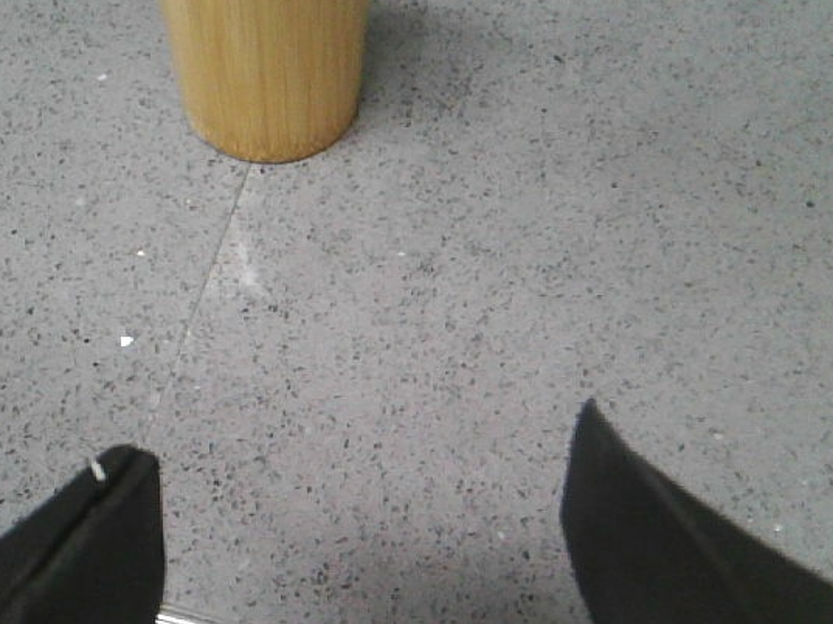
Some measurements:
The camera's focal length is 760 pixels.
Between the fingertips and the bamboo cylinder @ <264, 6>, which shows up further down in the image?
the fingertips

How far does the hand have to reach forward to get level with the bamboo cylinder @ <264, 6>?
about 6.9 inches

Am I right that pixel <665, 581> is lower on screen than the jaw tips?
yes

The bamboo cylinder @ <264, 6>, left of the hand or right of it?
left

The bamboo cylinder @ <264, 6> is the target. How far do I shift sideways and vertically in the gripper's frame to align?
1.2 inches left, 2.7 inches up

